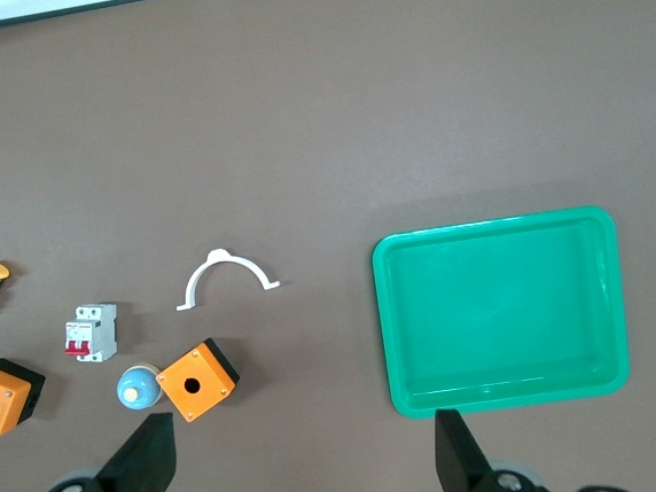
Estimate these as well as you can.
Estimate the camera's range to the spot at column 400, row 483. No need to be exact. Say it as you would aloud.

Sixty-five centimetres

What depth would a depth sensor at the camera report for the spot at column 165, row 178? No need to be exact. Say it as you would aloud.

Sixty-five centimetres

What depth does the camera see the spot at column 243, row 54 at? No need to be exact. Say it as you would aloud.

Sixty-three centimetres

What distance is the spot at column 504, row 428 from the camera at? No need to be exact. Say it as you would aloud.

Sixty-four centimetres

What's the distance from my viewpoint to the spot at column 125, row 436? No need to be exact. Say it as you would aloud.

Sixty-seven centimetres

How far does the spot at column 5, row 479 lie from the point of view of this shot? No need to be exact. Say it as you would aloud.

Sixty-eight centimetres

